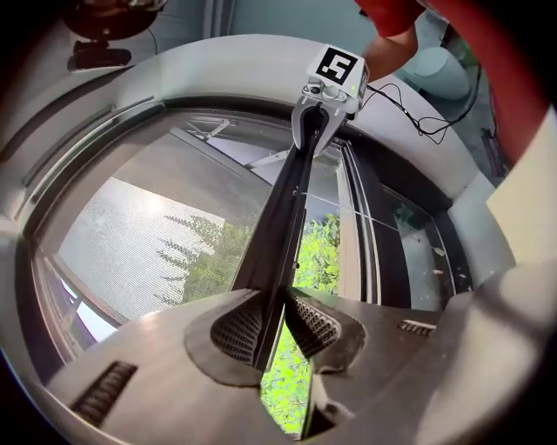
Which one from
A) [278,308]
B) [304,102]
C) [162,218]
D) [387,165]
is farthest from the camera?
[387,165]

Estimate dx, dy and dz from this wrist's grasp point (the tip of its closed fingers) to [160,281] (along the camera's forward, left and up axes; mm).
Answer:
(156, 318, -102)

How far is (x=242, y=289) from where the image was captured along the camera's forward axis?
0.316 feet

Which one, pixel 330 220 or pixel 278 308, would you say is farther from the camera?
pixel 330 220

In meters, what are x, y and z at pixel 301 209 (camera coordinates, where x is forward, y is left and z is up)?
(0.138, -0.027, 0.015)

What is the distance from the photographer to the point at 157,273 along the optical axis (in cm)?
26.9

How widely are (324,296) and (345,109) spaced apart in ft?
0.916

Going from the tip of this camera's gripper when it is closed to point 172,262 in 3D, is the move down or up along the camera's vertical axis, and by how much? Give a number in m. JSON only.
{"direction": "down", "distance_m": 0.055}

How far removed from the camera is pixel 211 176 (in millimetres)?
474

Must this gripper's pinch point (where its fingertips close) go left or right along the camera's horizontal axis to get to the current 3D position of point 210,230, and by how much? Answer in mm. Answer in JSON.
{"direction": "left", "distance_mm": 223}

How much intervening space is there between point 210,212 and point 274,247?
384 millimetres

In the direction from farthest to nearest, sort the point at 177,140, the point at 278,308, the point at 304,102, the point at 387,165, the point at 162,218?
the point at 177,140
the point at 387,165
the point at 162,218
the point at 304,102
the point at 278,308

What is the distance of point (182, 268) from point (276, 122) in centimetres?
51.9

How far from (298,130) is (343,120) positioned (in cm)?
8.3

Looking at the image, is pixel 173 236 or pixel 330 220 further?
pixel 330 220

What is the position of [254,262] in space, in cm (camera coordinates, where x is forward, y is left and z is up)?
(10.8, 1.9, -3.4)

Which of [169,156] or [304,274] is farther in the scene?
[304,274]

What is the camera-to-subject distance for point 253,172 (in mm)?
551

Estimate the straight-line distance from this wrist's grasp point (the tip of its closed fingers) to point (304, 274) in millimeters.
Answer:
519

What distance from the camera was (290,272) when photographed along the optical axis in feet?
0.362

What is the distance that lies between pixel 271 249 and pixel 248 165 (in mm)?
513

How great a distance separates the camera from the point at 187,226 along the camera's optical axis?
0.363 m

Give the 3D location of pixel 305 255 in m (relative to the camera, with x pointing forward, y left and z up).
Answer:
(0.615, -0.142, -0.154)

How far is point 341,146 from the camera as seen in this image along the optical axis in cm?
35.8

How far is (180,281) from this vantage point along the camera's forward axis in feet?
0.973

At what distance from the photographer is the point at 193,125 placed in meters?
0.418

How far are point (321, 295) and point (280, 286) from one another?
0.120ft
